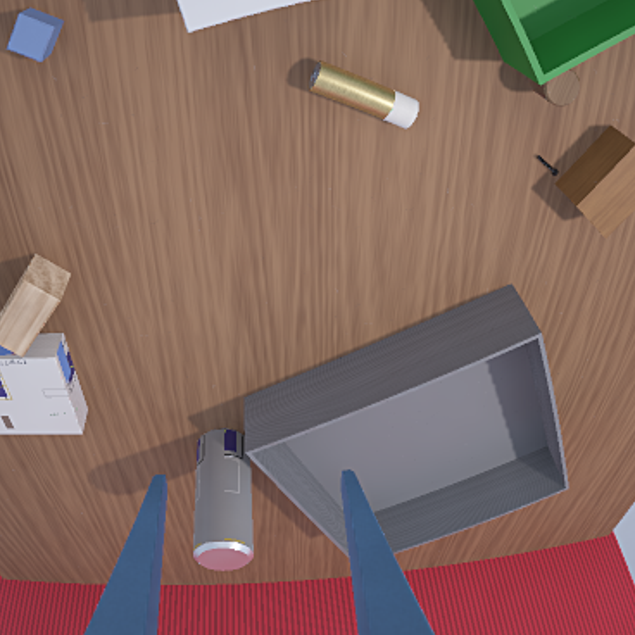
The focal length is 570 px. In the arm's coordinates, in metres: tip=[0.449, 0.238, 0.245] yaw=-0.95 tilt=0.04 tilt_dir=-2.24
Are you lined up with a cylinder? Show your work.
Cylinder: pixel (558, 88)
Spot straight below the gripper: (239, 74)
Offset right in the image ≈ 0.206 m
Offset up in the image ≈ 0.011 m (as if seen from straight overhead; perspective puts the point's pixel below the landing spot)
Image right, in the arm's axes = (cos(yaw), sin(yaw)) = (cos(-0.95), sin(-0.95)) = (0.582, -0.813)
Image up, in the arm's axes = (-sin(yaw), cos(yaw)) = (0.813, 0.582)
Move = offset right · image right + offset up · image up = 0.206 · (0.582, -0.813) + 0.011 · (0.813, 0.582) = (0.129, -0.161) m
Target = tip + move = (0.449, 0.238) + (0.129, -0.161) = (0.578, 0.077) m
Length of the move = √(0.129² + (-0.161)²) = 0.206 m
Lined up (within 0.02 m)? 0.206 ≥ 0.02, so no
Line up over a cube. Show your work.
Cube: pixel (35, 35)
Spot straight below the gripper: (239, 74)
Offset right in the image ≈ -0.121 m
Offset up in the image ≈ 0.042 m
Image right, in the arm's axes = (cos(yaw), sin(yaw)) = (cos(-0.95), sin(-0.95)) = (0.582, -0.813)
Image up, in the arm's axes = (-sin(yaw), cos(yaw)) = (0.813, 0.582)
Move = offset right · image right + offset up · image up = -0.121 · (0.582, -0.813) + 0.042 · (0.813, 0.582) = (-0.036, 0.123) m
Target = tip + move = (0.449, 0.238) + (-0.036, 0.123) = (0.413, 0.361) m
Length of the move = √((-0.036)² + 0.123²) = 0.128 m
Lined up to begin with (within 0.02 m)? 0.128 ≥ 0.02, so no
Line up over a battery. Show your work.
Battery: pixel (363, 94)
Spot straight below the gripper: (239, 74)
Offset right in the image ≈ 0.078 m
Offset up in the image ≈ -0.006 m
Image right, in the arm's axes = (cos(yaw), sin(yaw)) = (cos(-0.95), sin(-0.95)) = (0.582, -0.813)
Image up, in the arm's axes = (-sin(yaw), cos(yaw)) = (0.813, 0.582)
Move = offset right · image right + offset up · image up = 0.078 · (0.582, -0.813) + (-0.006) · (0.813, 0.582) = (0.041, -0.067) m
Target = tip + move = (0.449, 0.238) + (0.041, -0.067) = (0.490, 0.171) m
Length of the move = √(0.041² + (-0.067)²) = 0.079 m
Lined up to begin with (within 0.02 m)? 0.079 ≥ 0.02, so no
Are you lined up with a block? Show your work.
Block: pixel (30, 306)
Spot straight below the gripper: (239, 74)
Offset right in the image ≈ -0.161 m
Offset up in the image ≈ -0.153 m
Image right, in the arm's axes = (cos(yaw), sin(yaw)) = (cos(-0.95), sin(-0.95)) = (0.582, -0.813)
Image up, in the arm's axes = (-sin(yaw), cos(yaw)) = (0.813, 0.582)
Move = offset right · image right + offset up · image up = -0.161 · (0.582, -0.813) + (-0.153) · (0.813, 0.582) = (-0.218, 0.042) m
Target = tip + move = (0.449, 0.238) + (-0.218, 0.042) = (0.231, 0.280) m
Length of the move = √((-0.218)² + 0.042²) = 0.222 m
Lined up (within 0.02 m)? 0.222 ≥ 0.02, so no
